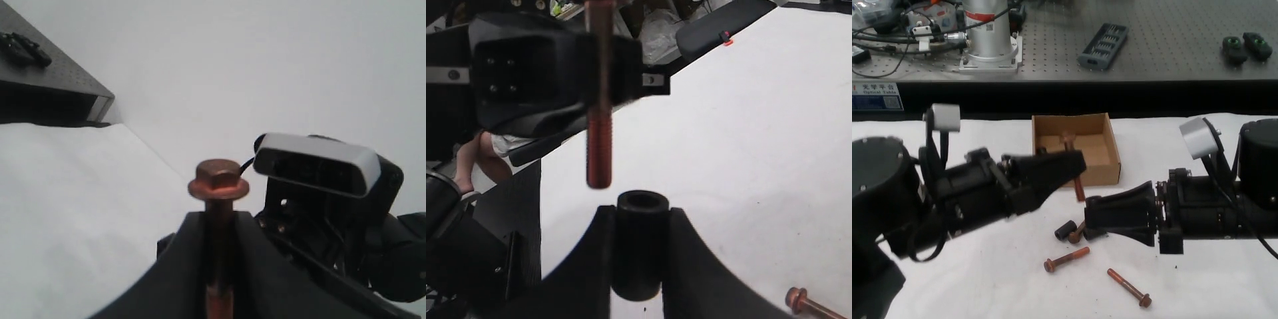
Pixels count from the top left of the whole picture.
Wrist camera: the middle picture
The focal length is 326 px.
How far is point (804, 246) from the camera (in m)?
0.270
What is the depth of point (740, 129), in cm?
42.4
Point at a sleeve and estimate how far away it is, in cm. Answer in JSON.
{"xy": [640, 252], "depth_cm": 10.6}
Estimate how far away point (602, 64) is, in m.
0.109
